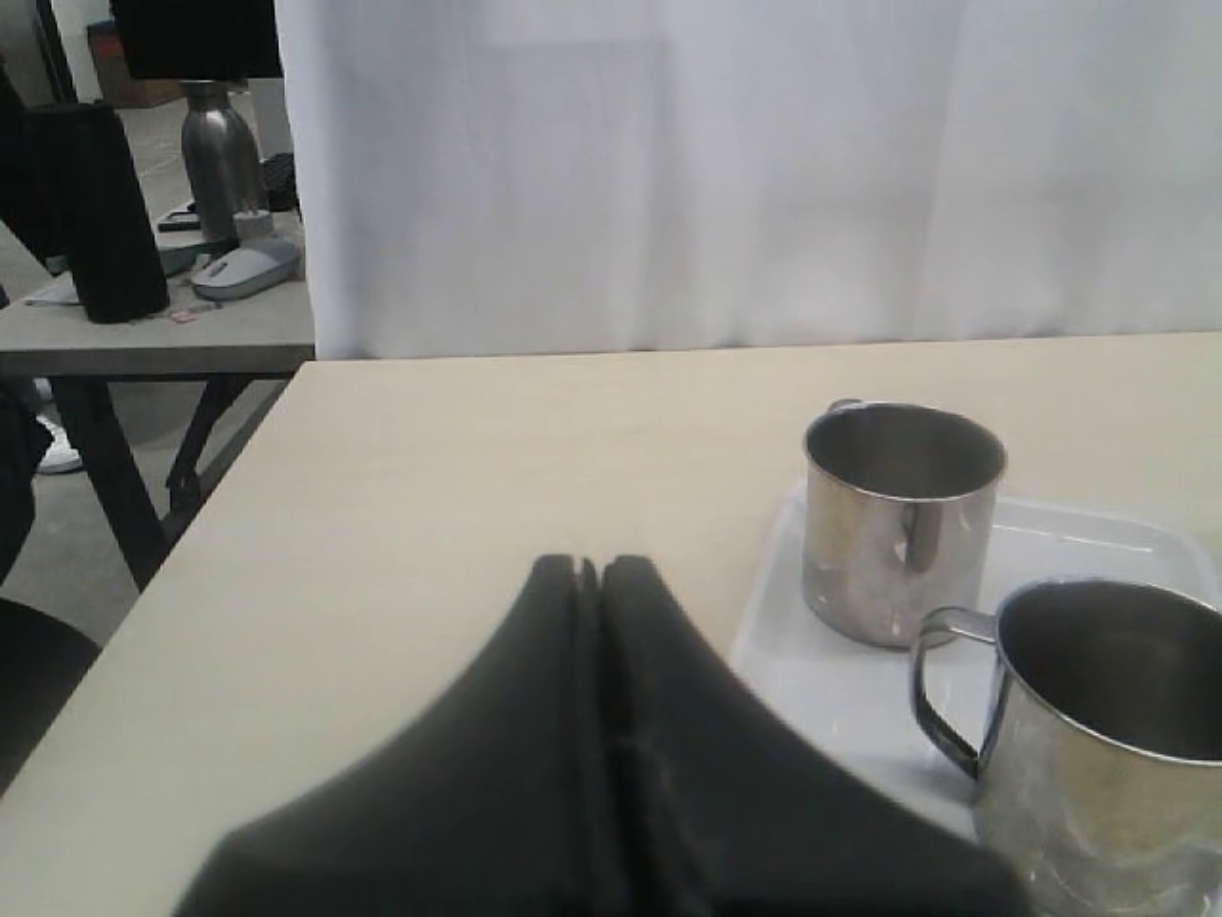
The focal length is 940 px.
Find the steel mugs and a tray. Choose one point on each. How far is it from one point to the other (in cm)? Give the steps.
Steel mugs: pixel (902, 516), depth ≈ 39.0 cm
Tray: pixel (841, 679), depth ≈ 40.7 cm
Offset in the image plane ≈ 7.5 cm
Depth offset = 40.7 - 39.0 = 1.7 cm
Total distance = √(offset in the image plane² + depth offset²) = √(7.5² + 1.7²) = 7.7 cm
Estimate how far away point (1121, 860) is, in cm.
28.3
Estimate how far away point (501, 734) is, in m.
0.074
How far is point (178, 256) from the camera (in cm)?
124.1
